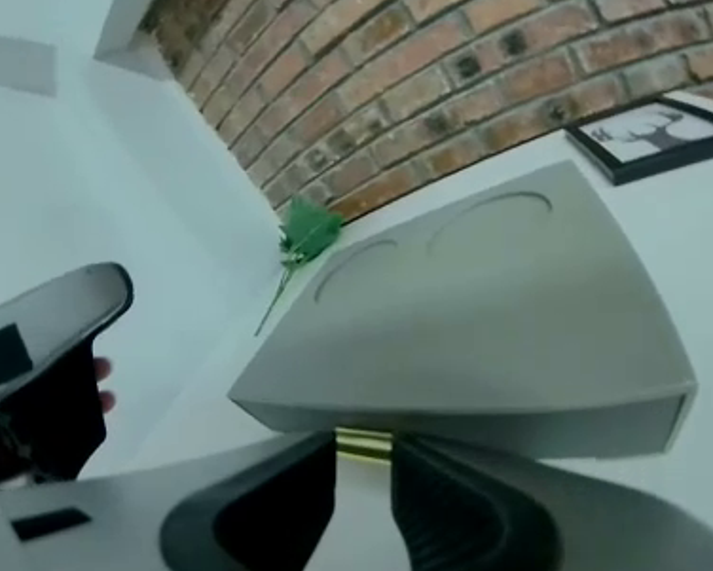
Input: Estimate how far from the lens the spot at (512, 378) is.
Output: 84 mm
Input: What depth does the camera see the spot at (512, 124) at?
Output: 380 mm
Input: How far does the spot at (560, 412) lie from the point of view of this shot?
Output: 68 mm
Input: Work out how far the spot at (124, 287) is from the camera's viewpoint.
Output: 112 mm
